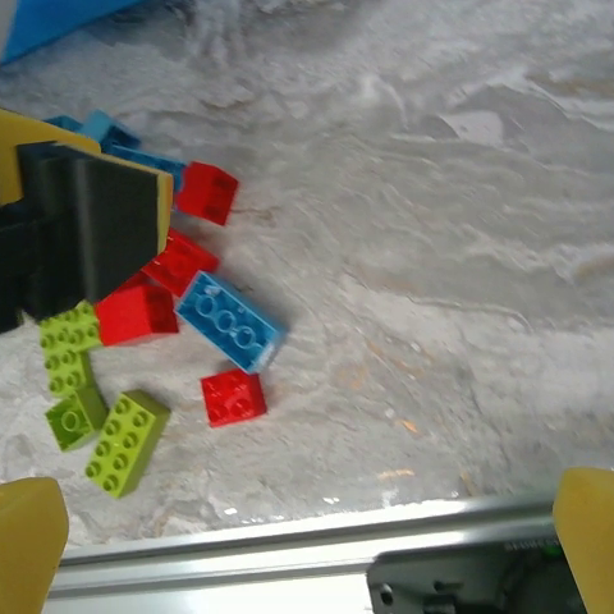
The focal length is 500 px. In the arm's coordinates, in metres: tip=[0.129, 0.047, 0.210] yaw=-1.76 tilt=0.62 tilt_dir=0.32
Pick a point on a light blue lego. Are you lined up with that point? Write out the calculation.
Light blue lego: pixel (214, 307)
Going straight down, the gripper lands at: (427, 396)
Error right in the picture ≈ -0.123 m
Error up in the picture ≈ 0.056 m
Picture right, in the arm's axes = (cos(yaw), sin(yaw)) = (cos(-1.76), sin(-1.76)) = (-0.188, -0.982)
Picture up, in the arm's axes = (-sin(yaw), cos(yaw)) = (0.982, -0.188)
Move = error right * picture right + error up * picture up = -0.123 * (-0.188, -0.982) + 0.056 * (0.982, -0.188) = (0.078, 0.110) m
New position = tip + move = (0.129, 0.047) + (0.078, 0.110) = (0.207, 0.157) m
Distance to move = sqrt(0.078^2 + 0.110^2) = 0.135 m
Lined up (within 0.02 m)? 0.135 >= 0.02, so no
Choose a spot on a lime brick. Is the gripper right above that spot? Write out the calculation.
Lime brick: pixel (137, 421)
Going straight down, the gripper lands at: (427, 396)
Error right in the picture ≈ -0.180 m
Error up in the picture ≈ -0.015 m
Picture right, in the arm's axes = (cos(yaw), sin(yaw)) = (cos(-1.76), sin(-1.76)) = (-0.188, -0.982)
Picture up, in the arm's axes = (-sin(yaw), cos(yaw)) = (0.982, -0.188)
Move = error right * picture right + error up * picture up = -0.180 * (-0.188, -0.982) + (-0.015) * (0.982, -0.188) = (0.019, 0.180) m
New position = tip + move = (0.129, 0.047) + (0.019, 0.180) = (0.148, 0.227) m
Distance to move = sqrt(0.019^2 + 0.180^2) = 0.181 m
Lined up (within 0.02 m)? 0.181 >= 0.02, so no
